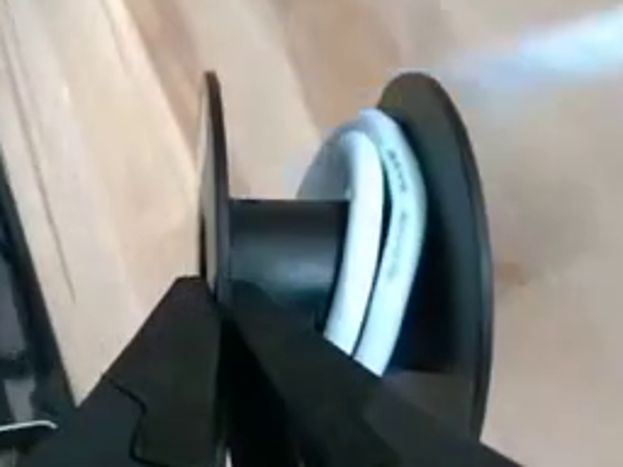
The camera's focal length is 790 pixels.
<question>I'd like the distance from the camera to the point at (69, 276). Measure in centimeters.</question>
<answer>About 28.6 cm</answer>
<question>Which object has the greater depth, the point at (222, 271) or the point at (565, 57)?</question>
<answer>The point at (565, 57)</answer>
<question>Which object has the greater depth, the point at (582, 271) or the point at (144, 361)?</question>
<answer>The point at (582, 271)</answer>
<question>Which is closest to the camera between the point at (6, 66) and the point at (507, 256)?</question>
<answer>The point at (507, 256)</answer>
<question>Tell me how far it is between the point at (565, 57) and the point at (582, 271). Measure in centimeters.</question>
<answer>About 4.5 cm</answer>
